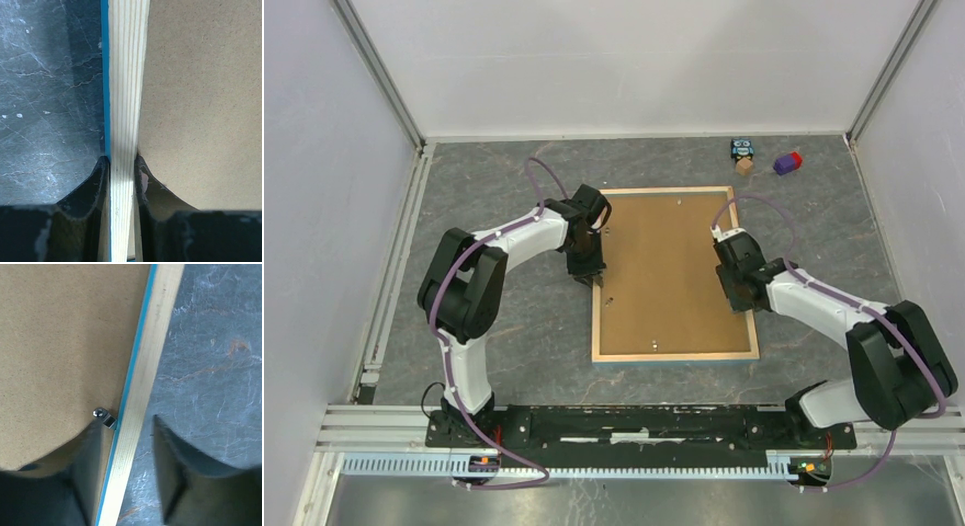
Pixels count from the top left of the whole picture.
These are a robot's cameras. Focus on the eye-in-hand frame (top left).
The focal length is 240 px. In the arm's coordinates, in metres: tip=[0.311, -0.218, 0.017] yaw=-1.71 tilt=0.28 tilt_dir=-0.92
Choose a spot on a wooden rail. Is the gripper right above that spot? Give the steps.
Wooden rail: at (127, 65)
Where the gripper would land: (121, 156)
Gap right in the image ≈ 0.002 m
Gap up in the image ≈ 0.067 m
Image right, in the arm's axes = (cos(yaw), sin(yaw)) = (cos(-1.71), sin(-1.71)) = (-0.139, -0.990)
Image up, in the arm's axes = (-sin(yaw), cos(yaw)) = (0.990, -0.139)
Move = gap right × image right + gap up × image up = 0.002 × (-0.139, -0.990) + 0.067 × (0.990, -0.139) = (0.066, -0.011) m
New position = tip + move = (0.311, -0.218) + (0.066, -0.011) = (0.377, -0.229) m
Distance to move = √(0.066² + (-0.011)²) = 0.067 m
Lined up (within 0.02 m)? 0.067 ≥ 0.02, so no
